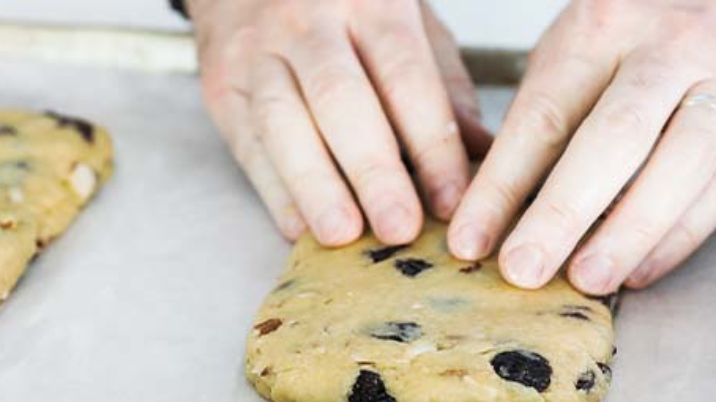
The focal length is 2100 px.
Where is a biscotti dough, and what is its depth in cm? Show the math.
Location: (426, 341)
Edges: (253, 328), (609, 357)
Size in pixels = √((609 - 253)² + (357 - 328)²) = 357 px
Physical size ≈ 11.5 cm
Distance from the camera = focal length · physical size / size in pixels = 2100 · 11.5 / 357 = 67.6 cm
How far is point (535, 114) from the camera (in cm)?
71.7
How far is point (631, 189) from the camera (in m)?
0.706
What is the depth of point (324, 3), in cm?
77.7
